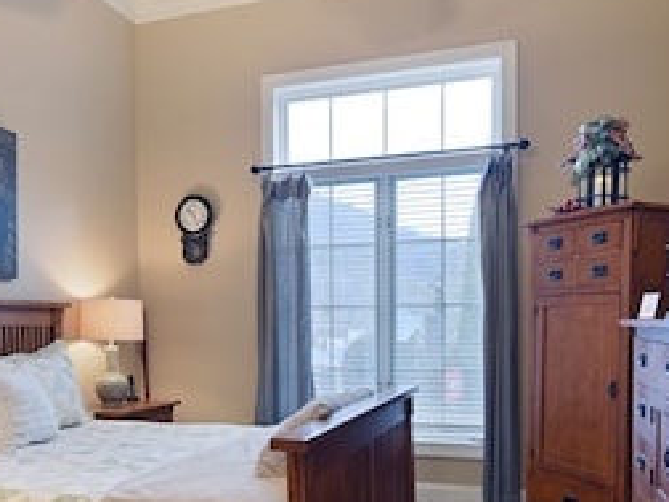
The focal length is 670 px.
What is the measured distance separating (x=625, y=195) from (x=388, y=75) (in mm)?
1612

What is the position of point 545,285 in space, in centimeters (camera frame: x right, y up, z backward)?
(106, -21, -364)

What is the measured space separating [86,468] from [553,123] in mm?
3176

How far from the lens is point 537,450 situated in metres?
3.58

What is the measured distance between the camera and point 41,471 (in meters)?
2.14

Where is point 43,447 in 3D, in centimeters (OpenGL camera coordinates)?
(-119, -80, -255)

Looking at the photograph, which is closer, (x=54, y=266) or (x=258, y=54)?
(x=54, y=266)

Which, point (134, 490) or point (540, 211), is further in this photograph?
point (540, 211)

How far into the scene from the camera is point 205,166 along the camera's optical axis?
15.2ft

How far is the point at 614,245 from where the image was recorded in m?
3.31

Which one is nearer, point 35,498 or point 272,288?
point 35,498

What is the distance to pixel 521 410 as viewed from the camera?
3.93m

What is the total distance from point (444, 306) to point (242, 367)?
4.49 feet

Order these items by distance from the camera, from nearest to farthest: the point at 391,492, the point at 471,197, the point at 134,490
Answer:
the point at 134,490
the point at 391,492
the point at 471,197

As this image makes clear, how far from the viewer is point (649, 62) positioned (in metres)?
4.06

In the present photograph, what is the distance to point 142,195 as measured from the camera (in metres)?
4.72

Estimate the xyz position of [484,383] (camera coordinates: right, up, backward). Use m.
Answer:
(0.86, -0.81, -4.00)

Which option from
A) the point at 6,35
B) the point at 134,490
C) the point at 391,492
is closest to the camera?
the point at 134,490

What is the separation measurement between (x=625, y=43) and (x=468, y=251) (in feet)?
4.43

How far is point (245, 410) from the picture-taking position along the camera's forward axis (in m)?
4.41

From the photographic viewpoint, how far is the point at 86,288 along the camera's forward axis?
4.09 m

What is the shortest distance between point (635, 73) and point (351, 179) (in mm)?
1632

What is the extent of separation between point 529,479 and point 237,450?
187 cm
